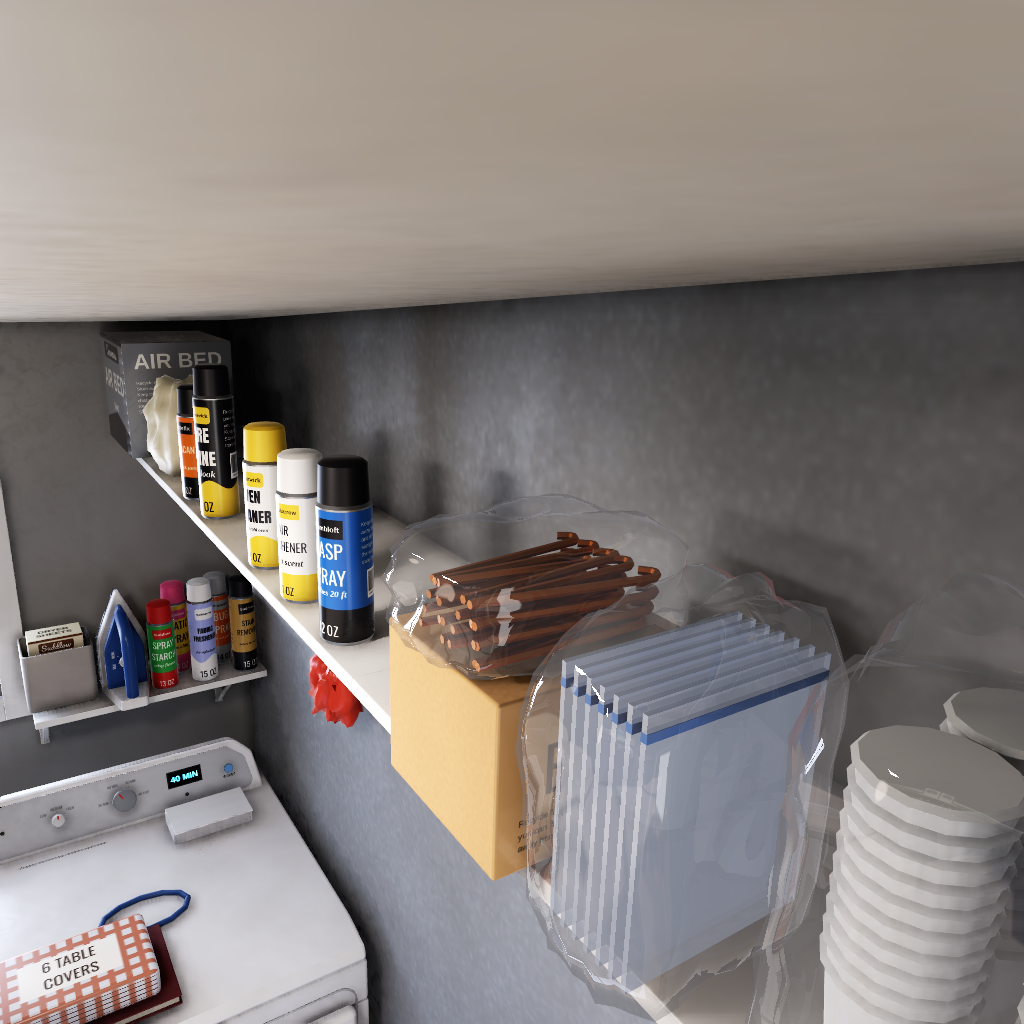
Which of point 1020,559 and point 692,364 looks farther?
point 692,364

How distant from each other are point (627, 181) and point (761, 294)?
55.0 cm

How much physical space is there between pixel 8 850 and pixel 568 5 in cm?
226.4

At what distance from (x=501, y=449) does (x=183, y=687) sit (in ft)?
4.560

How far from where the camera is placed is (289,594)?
106.3 centimetres

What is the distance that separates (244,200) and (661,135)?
12.8 centimetres

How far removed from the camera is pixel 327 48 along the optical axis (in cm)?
11.3

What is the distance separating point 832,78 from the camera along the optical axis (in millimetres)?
131

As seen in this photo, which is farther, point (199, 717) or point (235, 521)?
point (199, 717)

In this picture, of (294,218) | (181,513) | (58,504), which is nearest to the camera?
(294,218)

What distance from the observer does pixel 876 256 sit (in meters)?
0.486

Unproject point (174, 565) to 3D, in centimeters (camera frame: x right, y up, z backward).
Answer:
(-89.1, -14.1, -223.0)

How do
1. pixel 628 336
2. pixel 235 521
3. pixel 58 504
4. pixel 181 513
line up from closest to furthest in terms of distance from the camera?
pixel 628 336, pixel 235 521, pixel 58 504, pixel 181 513

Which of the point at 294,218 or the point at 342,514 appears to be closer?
the point at 294,218

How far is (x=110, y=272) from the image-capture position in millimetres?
497

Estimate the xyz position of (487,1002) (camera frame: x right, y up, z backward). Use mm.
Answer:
(-40, -799, -1376)

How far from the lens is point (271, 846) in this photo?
196.1 centimetres

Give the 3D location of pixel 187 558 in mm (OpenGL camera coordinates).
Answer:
(-862, -124, -2244)

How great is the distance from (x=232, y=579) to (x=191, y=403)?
796 mm

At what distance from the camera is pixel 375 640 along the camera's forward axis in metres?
0.971

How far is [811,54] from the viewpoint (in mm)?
119

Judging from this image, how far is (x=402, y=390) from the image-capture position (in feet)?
4.414

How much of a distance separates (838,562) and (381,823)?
4.124ft
